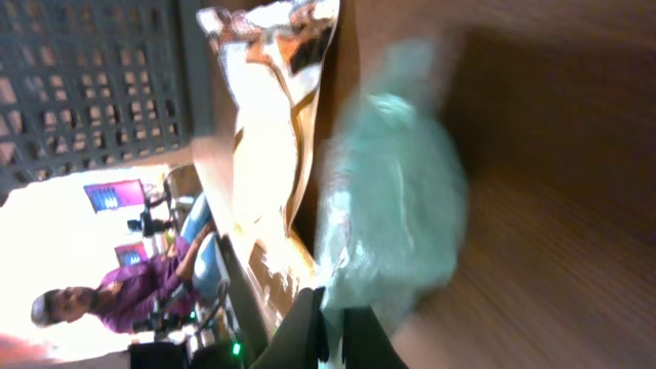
Would you say the surface at 205,347 or the surface at 422,70 is farther from the camera?

surface at 205,347

Give me the range from the camera to the surface at 64,288. Give it in cm.

156.2

What's the z-distance of the surface at 511,92 from the camera? Give it in cm.

9.0

